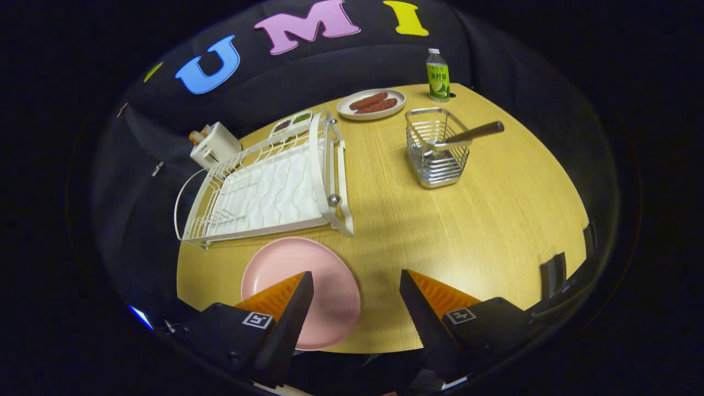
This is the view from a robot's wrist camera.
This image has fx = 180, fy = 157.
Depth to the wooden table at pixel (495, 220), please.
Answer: I'd say 20.4 cm.
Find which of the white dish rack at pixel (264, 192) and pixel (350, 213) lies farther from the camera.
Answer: That would be the white dish rack at pixel (264, 192).
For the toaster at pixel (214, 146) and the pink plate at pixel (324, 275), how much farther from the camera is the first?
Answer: Around 15.0 cm, I think.
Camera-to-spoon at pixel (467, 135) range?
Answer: I'd estimate 16.9 cm.
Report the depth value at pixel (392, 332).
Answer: Close to 16.2 cm.
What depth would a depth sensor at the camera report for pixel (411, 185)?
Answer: About 27.7 cm from the camera.
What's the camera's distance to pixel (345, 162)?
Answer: I'd say 34.9 cm.
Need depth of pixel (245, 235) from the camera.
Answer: Its depth is about 25.8 cm.
